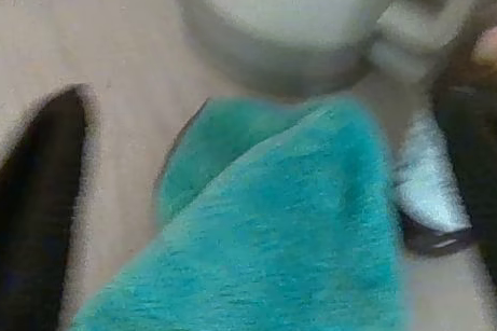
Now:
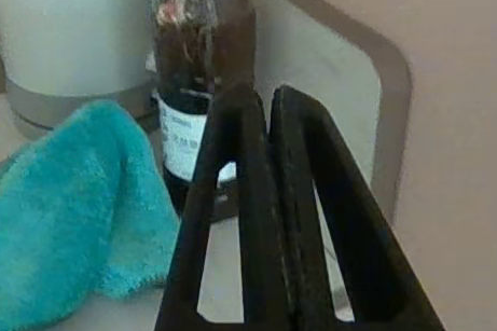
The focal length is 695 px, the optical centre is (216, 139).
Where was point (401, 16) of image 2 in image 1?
out of view
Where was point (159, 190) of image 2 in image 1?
[388, 227]
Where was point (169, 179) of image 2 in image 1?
[398, 209]
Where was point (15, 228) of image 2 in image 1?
[221, 263]
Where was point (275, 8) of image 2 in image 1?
out of view
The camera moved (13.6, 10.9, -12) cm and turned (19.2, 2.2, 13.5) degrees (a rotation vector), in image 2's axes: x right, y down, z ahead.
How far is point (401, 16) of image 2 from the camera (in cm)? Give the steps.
Match in image 1: out of view, so can't triangulate
Estimated depth ≈ 36.3 cm
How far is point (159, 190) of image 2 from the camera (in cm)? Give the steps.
Match in image 1: (388, 227)
Lens distortion: small
Without the rotation = (388, 227) rotated by (-19.2, -2.2, -13.5) degrees = (421, 434)
Disparity in x = 421 - 159 = 262 px
Pixels from centre = 421 - 216 = 205 px
Depth = (focal length · move right - pixels from centre · move ahead) / disparity = (695 · 13.6 - 205 · (-12)) / 262 = (9452 - (-2460)) / 262 = 11912 / 262 = 45.5 cm
